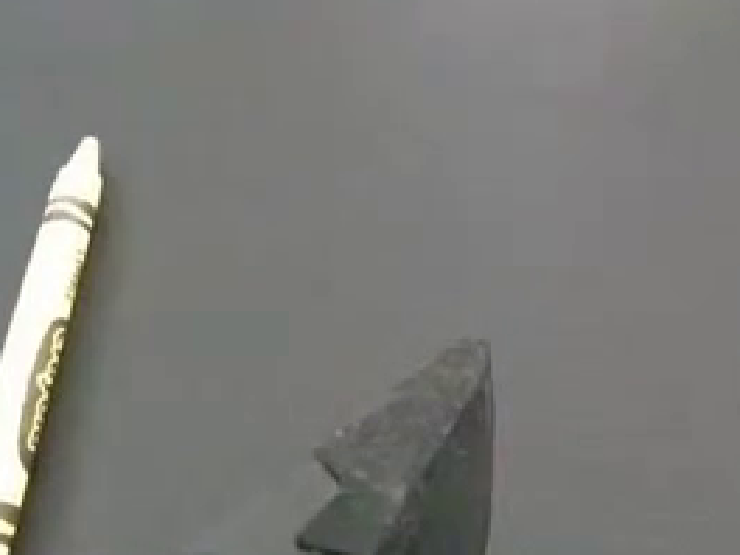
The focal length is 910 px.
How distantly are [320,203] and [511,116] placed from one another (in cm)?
5.0

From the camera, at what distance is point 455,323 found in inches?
7.07

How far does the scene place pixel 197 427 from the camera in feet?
0.557

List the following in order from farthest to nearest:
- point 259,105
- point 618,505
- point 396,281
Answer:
point 259,105
point 396,281
point 618,505

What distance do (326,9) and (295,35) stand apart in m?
0.012

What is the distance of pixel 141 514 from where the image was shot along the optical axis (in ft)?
0.530

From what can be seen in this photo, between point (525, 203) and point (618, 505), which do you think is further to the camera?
point (525, 203)

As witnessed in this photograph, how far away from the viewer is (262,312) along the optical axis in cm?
18.3

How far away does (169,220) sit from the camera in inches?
7.74

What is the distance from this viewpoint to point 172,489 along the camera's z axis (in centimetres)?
16.4

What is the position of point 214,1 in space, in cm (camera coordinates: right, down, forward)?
(-3.8, -6.9, 23.7)

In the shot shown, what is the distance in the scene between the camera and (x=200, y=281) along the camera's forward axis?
188 mm

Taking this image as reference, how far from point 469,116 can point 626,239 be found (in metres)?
0.049

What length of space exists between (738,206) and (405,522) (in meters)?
0.150

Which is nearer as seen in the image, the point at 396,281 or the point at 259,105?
the point at 396,281

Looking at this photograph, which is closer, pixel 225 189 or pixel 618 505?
pixel 618 505

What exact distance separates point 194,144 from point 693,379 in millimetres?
118

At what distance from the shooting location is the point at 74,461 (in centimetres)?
16.7

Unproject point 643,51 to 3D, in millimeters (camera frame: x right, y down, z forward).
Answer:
(70, -58, 224)

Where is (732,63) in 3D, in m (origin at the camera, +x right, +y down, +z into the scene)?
(0.094, -0.056, 0.222)

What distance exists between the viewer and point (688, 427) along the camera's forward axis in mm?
165

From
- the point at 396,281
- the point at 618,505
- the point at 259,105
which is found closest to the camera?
the point at 618,505

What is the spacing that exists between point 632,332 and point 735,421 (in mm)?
27
